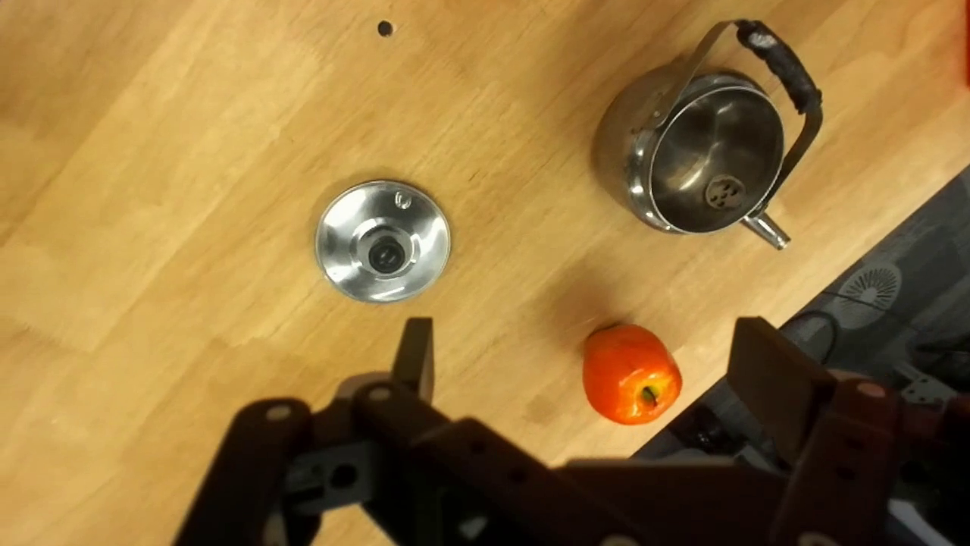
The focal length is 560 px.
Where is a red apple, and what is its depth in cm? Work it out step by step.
Pixel: (629, 375)
Endpoints: (614, 325), (645, 423)
Apparent size = sqrt((645 - 614)^2 + (423 - 325)^2) = 103 px
Real size: about 8.0 cm
Depth = focal length * real size / apparent size = 560 * 8.0 / 103 = 43.5 cm
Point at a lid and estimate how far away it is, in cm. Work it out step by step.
Pixel: (356, 200)
Endpoints: (315, 241), (450, 241)
Apparent size = 450 - 315 = 135 px
Real size: about 9.4 cm
Depth = focal length * real size / apparent size = 560 * 9.4 / 135 = 39.0 cm
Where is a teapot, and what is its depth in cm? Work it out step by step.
Pixel: (636, 162)
Endpoints: (614, 98), (805, 153)
Apparent size = sqrt((805 - 614)^2 + (153 - 98)^2) = 199 px
Real size: about 13.4 cm
Depth = focal length * real size / apparent size = 560 * 13.4 / 199 = 37.7 cm
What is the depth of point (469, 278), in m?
0.436
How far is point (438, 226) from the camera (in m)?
0.399
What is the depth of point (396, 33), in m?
0.345
